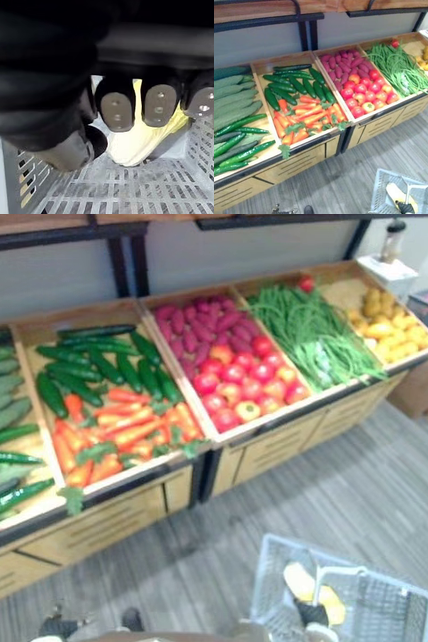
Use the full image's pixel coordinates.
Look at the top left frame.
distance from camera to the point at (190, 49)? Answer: approximately 2.8 inches
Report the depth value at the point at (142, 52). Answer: approximately 2.9 inches
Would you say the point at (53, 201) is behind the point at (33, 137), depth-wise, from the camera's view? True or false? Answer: true
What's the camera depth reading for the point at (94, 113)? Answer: approximately 3.7 inches
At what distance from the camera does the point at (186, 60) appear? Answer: approximately 2.9 inches
